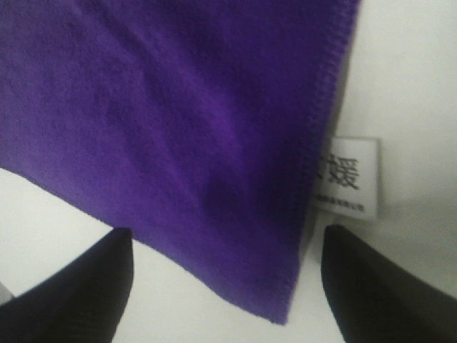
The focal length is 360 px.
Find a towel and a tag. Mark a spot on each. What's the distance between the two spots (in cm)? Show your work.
Towel: at (172, 117), depth: about 12.3 cm
Tag: at (346, 189), depth: about 10.1 cm
Gap across the image: about 5.7 cm
Depth gap = 12.3 - 10.1 = 2.2 cm
Total distance = sqrt(gap across the image^2 + depth gap^2) = sqrt(5.7^2 + 2.2^2) = 6.1 cm
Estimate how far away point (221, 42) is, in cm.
10.3
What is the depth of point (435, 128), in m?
0.086
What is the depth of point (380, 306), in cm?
8.5
